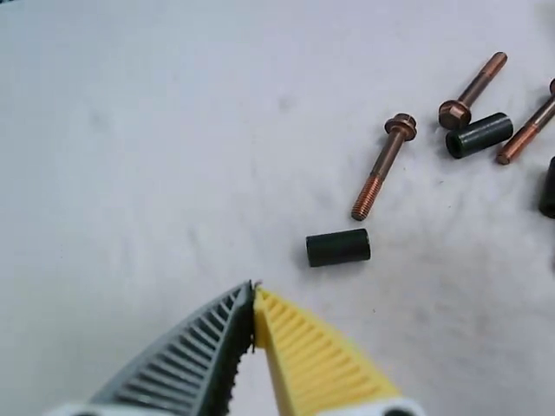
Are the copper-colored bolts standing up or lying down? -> They're lying down on their sides.
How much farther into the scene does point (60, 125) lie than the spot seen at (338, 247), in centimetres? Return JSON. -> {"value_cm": 9.6}
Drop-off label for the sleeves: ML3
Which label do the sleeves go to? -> Label ML3
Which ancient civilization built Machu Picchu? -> The Inca
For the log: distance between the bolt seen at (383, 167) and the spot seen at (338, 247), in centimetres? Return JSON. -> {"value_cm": 5.9}
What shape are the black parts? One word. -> Cylindrical
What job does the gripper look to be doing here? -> It looks to be picking up or sorting loose bolts and black sleeves from a white surface.
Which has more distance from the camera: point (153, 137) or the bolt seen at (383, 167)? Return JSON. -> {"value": "point (153, 137)"}
